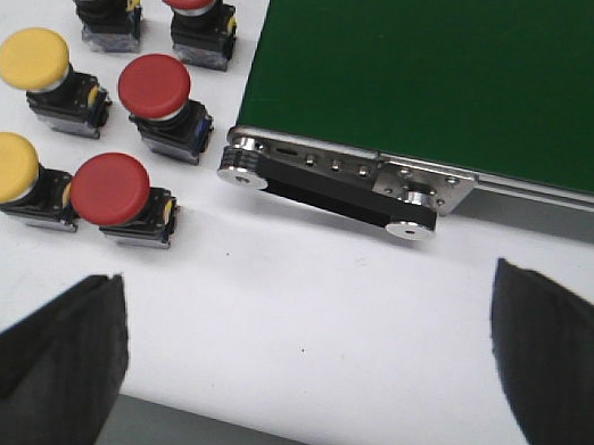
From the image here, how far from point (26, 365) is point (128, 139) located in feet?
1.002

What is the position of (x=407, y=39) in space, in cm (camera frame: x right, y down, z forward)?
(6.1, -10.1, 30.1)

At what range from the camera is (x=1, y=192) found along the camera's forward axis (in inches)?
10.89

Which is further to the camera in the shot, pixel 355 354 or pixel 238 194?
pixel 238 194

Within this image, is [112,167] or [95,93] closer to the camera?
[112,167]

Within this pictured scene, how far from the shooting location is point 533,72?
29.3 cm

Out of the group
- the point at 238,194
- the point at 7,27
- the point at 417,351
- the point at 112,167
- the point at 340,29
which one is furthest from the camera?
the point at 7,27

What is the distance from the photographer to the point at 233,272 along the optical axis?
13.38 inches

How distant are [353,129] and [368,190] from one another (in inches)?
1.35

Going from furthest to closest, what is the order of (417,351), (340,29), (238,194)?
(238,194)
(417,351)
(340,29)

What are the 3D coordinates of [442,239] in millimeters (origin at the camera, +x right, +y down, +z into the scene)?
(89, 10, 342)

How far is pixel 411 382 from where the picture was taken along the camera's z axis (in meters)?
0.321

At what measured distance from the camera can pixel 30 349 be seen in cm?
7.8

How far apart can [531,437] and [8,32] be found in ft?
1.350

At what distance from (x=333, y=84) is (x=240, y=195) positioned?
0.098 m

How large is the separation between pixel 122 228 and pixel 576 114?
0.250 m

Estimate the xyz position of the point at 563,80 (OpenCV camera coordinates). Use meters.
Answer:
(0.142, -0.076, 0.292)

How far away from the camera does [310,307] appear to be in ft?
1.093

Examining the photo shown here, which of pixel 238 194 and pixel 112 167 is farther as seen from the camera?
pixel 238 194

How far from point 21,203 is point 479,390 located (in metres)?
0.269

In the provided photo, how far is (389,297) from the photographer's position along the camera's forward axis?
334 millimetres

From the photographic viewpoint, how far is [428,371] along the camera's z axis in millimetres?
323

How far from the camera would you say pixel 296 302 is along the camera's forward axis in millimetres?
334
